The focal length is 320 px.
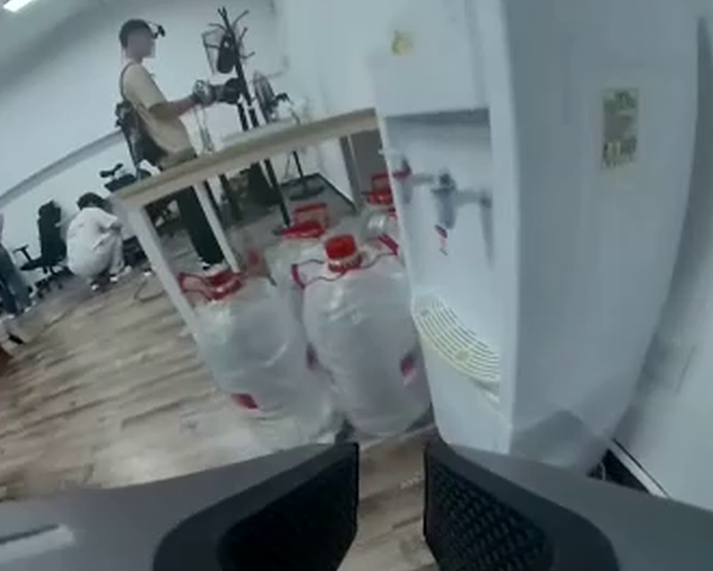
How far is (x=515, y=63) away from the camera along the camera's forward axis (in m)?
0.170

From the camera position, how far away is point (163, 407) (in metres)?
1.150

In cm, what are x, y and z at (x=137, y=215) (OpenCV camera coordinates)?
(-73.5, -23.4, 98.2)

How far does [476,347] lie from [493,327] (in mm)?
47

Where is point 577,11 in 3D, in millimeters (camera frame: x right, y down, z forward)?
(151, -195, 159)

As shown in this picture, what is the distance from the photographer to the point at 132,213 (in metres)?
0.975

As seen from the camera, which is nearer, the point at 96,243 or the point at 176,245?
the point at 96,243

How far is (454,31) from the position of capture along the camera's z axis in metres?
0.197

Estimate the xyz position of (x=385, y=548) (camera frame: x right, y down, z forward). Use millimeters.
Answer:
(52, 559, 578)

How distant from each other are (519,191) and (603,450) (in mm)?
658

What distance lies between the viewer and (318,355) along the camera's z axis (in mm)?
746

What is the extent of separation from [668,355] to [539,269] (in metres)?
0.357

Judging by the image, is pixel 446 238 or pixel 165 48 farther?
pixel 165 48

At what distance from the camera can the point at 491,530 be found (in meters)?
0.067

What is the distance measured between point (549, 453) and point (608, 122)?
464 millimetres

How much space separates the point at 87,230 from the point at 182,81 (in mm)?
2106

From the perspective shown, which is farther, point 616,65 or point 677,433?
point 677,433

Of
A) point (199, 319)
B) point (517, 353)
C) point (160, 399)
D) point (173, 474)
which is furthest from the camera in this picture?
point (160, 399)

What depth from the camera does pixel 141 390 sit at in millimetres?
1279

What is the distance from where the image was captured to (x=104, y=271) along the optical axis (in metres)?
2.873

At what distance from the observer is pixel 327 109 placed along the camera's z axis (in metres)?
2.203

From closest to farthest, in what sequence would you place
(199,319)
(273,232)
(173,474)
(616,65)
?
(616,65) < (199,319) < (173,474) < (273,232)

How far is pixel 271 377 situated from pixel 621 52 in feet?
2.577
